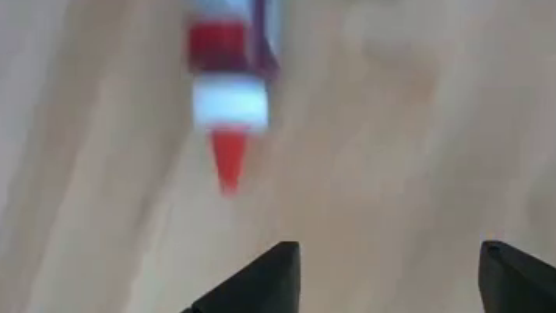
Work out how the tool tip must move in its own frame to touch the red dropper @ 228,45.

left by 2.1 inches, then up by 1.5 inches, then forward by 3.5 inches

